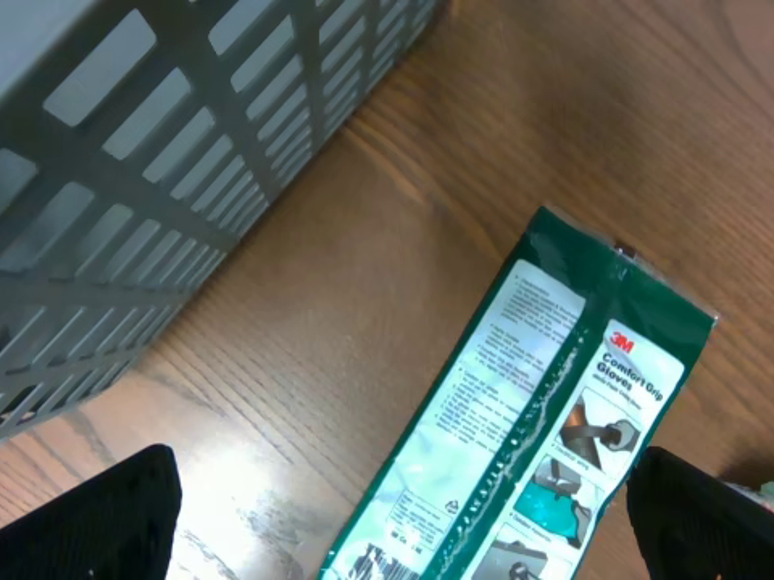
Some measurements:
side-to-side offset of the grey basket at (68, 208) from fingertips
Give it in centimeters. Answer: 7.9cm left.
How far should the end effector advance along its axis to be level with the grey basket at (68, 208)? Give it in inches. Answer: 2.0in.
